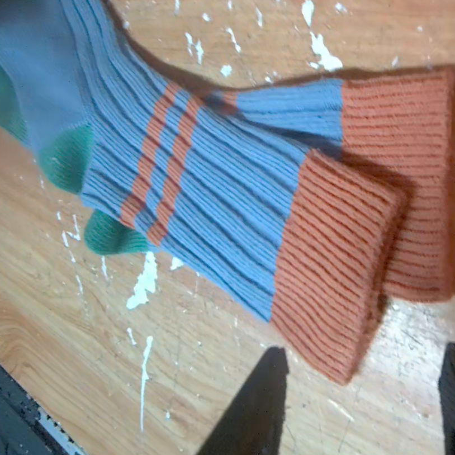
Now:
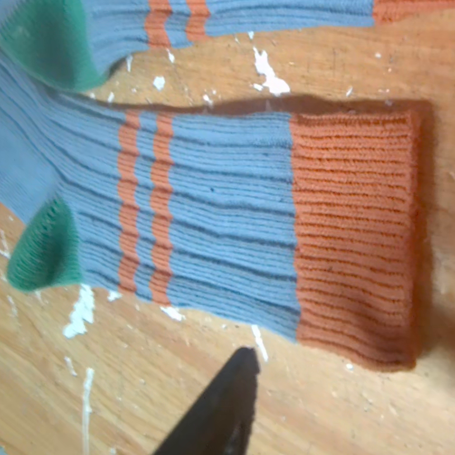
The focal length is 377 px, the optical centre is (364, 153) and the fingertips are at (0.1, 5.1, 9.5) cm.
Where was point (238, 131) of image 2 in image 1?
[296, 97]
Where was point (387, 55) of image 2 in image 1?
[427, 28]
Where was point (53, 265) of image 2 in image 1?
[120, 240]
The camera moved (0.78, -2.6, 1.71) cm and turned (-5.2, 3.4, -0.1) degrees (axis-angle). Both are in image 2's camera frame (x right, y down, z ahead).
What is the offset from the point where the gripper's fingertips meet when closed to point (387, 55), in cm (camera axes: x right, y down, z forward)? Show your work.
In image 1: (427, 28)
Lens distortion: small
Without the rotation = (427, 28) rotated by (5.2, -3.4, 0.1) degrees = (406, -10)
Parallax in y = -10 - 55 = -65 px
Pixels from centre = -10 - 153 = -163 px
Depth = (focal length * move down - pixels from centre * move ahead) / parallax = (377 * (-2.6) - (-163) * 1.71) / (-65) = (-980.2 - (-278.73)) / (-65) = -701.47 / (-65) = 10.8 cm
Right of the camera: about 0.6 cm
Down from the camera: about -2.6 cm
From the fingertips = (right, down, depth) - fingertips = (0.6, -2.6, 10.8) - (0.1, 5.1, 9.5) = (0.5, -7.7, 1.3) cm
If I closed now, would that point be between the fingertips? no
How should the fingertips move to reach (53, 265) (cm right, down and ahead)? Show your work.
In image 1: (120, 240)
Lens distortion: small
Without the rotation = (120, 240) rotated by (5.2, -3.4, 0.1) degrees = (91, 207)
Parallax in y = 207 - 265 = -58 px
Pixels from centre = 207 - 153 = 54 px
Depth = (focal length * move down - pixels from centre * move ahead) / parallax = (377 * (-2.6) - 54 * 1.71) / (-58) = (-980.2 - 92.34) / (-58) = -1072.54 / (-58) = 18.5 cm
Right of the camera: about -15.3 cm
Down from the camera: about 5.1 cm
From the fingertips = (right, down, depth) - fingertips = (-15.3, 5.1, 18.5) - (0.1, 5.1, 9.5) = (-15.4, 0.0, 9.0) cm
If I closed now, would that point be between the fingertips? no
